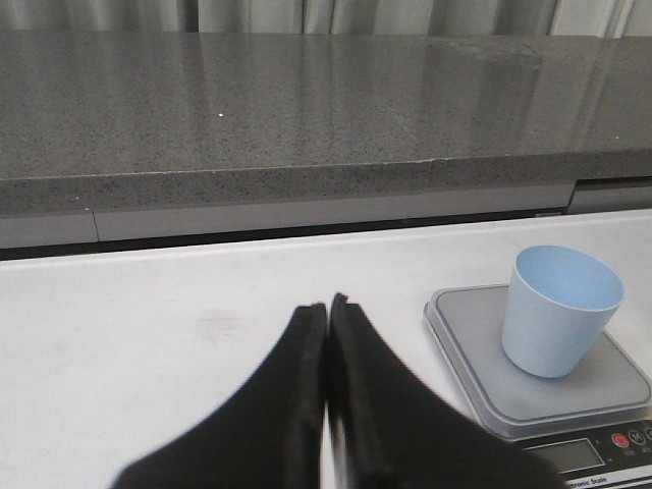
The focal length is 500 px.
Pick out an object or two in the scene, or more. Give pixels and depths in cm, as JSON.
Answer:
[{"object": "scale", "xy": [530, 391], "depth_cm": 38.2}]

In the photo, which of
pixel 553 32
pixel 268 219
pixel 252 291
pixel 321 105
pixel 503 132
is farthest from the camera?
pixel 553 32

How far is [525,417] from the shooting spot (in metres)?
0.365

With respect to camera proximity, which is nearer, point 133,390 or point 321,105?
point 133,390

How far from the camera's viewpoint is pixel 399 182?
22.73 inches

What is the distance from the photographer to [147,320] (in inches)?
18.51

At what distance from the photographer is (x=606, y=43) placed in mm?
1161

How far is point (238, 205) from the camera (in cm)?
56.0

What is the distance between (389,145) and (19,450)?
460mm

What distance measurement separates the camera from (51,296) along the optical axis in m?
0.489

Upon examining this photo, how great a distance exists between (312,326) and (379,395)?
3.4 cm

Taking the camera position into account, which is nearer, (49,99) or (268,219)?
(268,219)

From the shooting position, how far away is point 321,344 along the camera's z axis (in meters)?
0.104

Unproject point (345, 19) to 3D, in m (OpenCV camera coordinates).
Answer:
(0.041, -0.440, 1.093)

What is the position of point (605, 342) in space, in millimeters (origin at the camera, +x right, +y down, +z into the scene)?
(237, 103, 429)

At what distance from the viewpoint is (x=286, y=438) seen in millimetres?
66

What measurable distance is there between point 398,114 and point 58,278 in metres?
0.462

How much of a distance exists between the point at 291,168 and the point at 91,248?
9.44 inches
